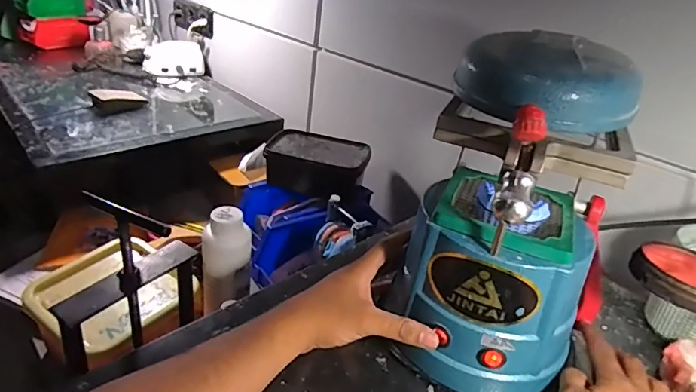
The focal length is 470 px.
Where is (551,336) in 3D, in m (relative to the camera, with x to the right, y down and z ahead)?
(0.170, 0.117, 0.420)

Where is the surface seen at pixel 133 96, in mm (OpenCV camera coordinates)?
(-471, -219, 999)

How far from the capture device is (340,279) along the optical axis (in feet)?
1.484

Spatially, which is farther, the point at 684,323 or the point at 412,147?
the point at 412,147

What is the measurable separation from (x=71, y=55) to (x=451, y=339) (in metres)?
1.350

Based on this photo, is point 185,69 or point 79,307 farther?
point 185,69

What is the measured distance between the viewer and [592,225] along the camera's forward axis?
0.482 meters

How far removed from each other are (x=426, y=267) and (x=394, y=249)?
0.066 metres

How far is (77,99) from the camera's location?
0.944 m

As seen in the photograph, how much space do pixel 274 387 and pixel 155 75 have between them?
3.101ft

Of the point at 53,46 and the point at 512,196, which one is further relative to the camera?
the point at 53,46

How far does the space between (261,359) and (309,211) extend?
429 millimetres

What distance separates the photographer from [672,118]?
0.785m

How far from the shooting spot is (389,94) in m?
0.908

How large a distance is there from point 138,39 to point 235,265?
859mm

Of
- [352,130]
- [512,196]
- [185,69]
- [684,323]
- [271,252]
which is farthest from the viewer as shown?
[185,69]

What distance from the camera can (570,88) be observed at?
31.4 centimetres

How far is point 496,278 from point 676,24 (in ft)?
2.113

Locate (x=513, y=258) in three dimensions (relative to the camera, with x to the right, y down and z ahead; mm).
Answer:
(129, 49, 388)

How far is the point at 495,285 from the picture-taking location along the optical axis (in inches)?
15.55

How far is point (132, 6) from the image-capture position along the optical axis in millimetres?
1279

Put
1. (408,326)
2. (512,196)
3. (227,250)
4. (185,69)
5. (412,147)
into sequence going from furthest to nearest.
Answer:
(185,69), (412,147), (227,250), (408,326), (512,196)

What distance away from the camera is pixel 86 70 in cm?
110.1
